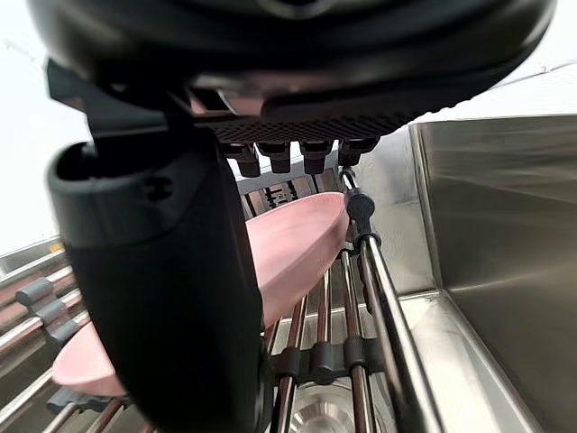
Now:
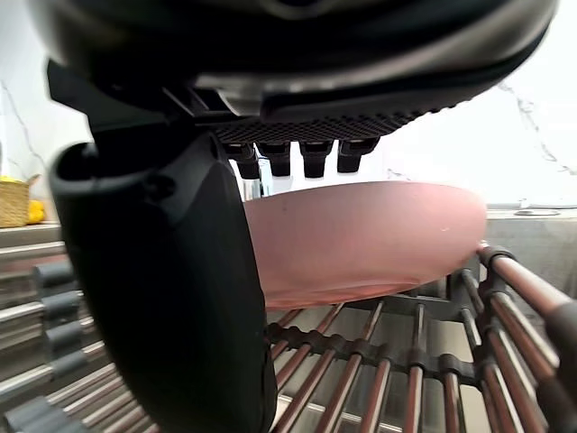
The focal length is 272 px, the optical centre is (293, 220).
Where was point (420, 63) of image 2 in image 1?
on the gripper
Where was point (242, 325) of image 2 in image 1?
on the gripper
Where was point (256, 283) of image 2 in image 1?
on the gripper
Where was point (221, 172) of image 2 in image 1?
on the gripper
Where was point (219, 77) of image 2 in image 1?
on the gripper
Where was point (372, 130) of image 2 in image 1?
on the gripper
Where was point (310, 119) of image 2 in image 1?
on the gripper
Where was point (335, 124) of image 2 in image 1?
on the gripper
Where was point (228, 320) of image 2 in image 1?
on the gripper
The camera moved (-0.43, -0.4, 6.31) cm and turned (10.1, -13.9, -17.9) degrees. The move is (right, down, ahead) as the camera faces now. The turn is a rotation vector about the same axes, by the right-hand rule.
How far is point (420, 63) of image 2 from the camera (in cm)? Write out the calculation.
Same point in image 1: it moves with the camera, so can't triangulate
Depth by eye ≈ 4.4 cm
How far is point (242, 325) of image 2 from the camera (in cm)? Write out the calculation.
Same point in image 1: it moves with the camera, so can't triangulate
Depth by eye ≈ 6.9 cm
